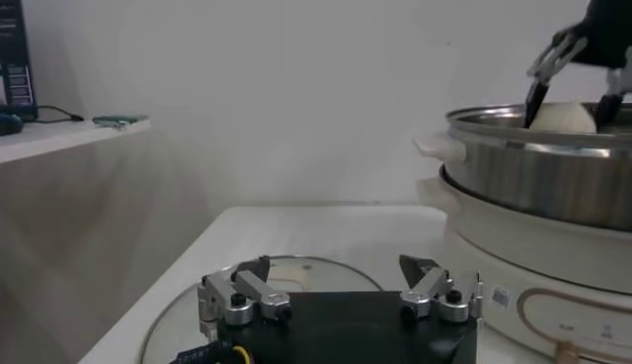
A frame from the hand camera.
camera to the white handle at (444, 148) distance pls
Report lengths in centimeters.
Maybe 34.4 centimeters.
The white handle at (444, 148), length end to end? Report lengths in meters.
Looks like 0.049 meters.
